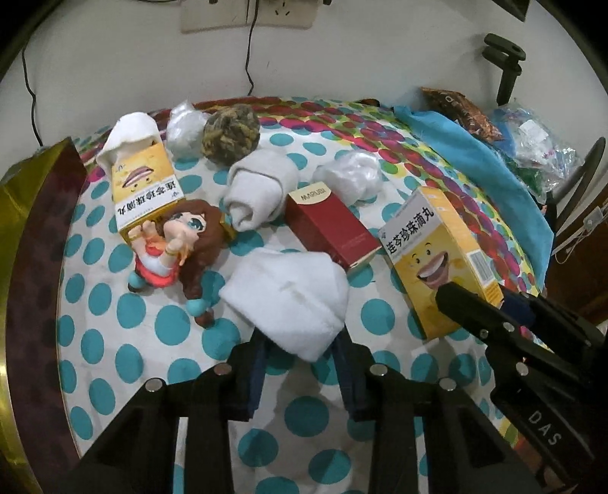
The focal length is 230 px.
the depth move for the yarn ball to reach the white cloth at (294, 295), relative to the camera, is closer
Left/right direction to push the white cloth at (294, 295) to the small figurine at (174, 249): left.
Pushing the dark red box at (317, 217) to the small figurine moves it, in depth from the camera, closer
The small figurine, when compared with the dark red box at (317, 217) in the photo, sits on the left.
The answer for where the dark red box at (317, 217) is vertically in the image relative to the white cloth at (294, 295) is up.
